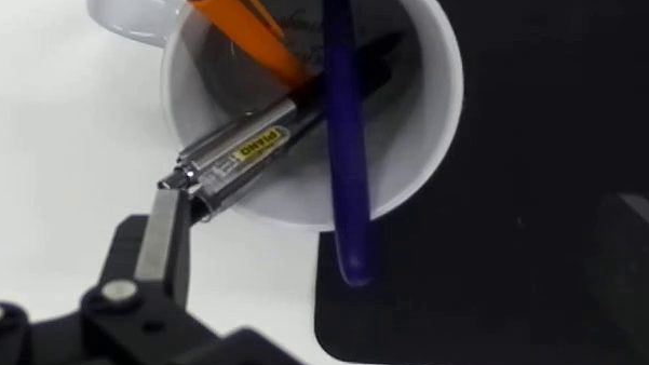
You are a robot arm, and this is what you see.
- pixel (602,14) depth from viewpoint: 12.1 inches.
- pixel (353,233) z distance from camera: 8.4 inches.
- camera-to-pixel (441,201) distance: 13.1 inches.
